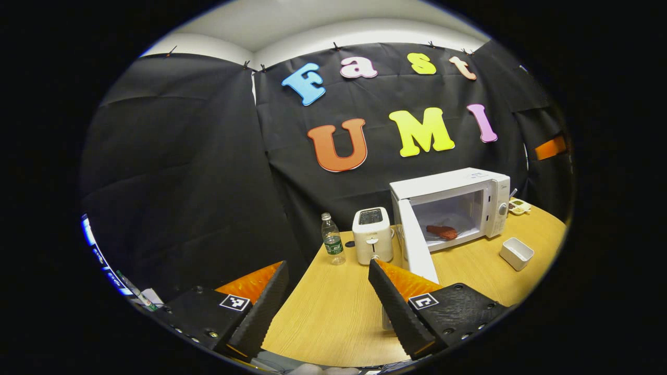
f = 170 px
Question: Which of these is closer to the viewer: the white toaster @ (372, 235) or pixel (444, 293)?
Answer: pixel (444, 293)

Question: distance from the white toaster @ (372, 235) to the white microwave @ (471, 196), in centimetres?
Answer: approximately 38.9 cm

Question: From the camera, how far is the white microwave @ (471, 196), in centimetres?
Answer: approximately 42.4 cm

Question: From where this photo was taken, how far away is the table @ (333, 312), in centimetres?
Answer: approximately 30.4 cm

Question: Identify whichever of pixel (370, 239) and pixel (270, 71) lies farther from the camera.
Answer: pixel (270, 71)

